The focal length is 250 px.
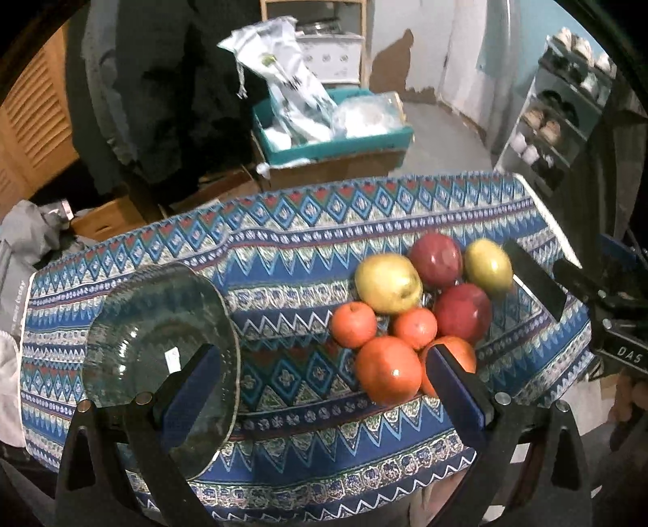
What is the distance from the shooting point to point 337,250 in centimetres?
31.4

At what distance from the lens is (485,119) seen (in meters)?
1.175

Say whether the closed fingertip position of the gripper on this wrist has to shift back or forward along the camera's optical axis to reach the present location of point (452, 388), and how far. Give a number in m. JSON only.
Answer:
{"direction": "back", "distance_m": 0.051}

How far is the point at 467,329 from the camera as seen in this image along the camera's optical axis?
8.66 inches

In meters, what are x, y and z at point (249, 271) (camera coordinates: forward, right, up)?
(0.270, -0.081, 0.002)

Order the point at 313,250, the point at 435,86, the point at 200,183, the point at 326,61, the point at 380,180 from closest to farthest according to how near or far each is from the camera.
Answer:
the point at 313,250 < the point at 380,180 < the point at 326,61 < the point at 200,183 < the point at 435,86

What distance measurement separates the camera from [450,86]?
124.6 centimetres

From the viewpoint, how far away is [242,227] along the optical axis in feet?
0.959

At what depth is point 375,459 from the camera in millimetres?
188

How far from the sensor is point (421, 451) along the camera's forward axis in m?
0.185

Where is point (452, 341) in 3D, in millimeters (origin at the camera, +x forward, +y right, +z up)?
(212, 127, -66)

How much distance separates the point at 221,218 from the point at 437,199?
0.332 meters

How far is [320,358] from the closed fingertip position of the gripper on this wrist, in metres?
0.122

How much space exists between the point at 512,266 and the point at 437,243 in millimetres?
178

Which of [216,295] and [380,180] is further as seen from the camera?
[380,180]

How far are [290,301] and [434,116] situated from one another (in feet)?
5.619

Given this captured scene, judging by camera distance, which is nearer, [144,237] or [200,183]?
[144,237]

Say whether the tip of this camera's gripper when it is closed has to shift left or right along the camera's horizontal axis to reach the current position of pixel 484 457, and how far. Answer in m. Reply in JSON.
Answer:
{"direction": "right", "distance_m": 0.046}

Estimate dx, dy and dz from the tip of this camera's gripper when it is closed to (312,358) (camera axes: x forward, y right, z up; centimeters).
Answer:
(11.0, -0.9, -5.0)

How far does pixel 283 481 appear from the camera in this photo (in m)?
0.163

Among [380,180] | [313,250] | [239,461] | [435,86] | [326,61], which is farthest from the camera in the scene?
[435,86]

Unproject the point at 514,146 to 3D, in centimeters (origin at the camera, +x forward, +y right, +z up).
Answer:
(82.5, 94.4, 62.2)

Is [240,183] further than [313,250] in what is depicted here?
Yes

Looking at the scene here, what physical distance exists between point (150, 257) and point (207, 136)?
39.1 cm

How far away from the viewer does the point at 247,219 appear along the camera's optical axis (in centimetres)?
29.7

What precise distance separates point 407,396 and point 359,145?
489mm

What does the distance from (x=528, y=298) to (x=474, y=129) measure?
5.278 ft
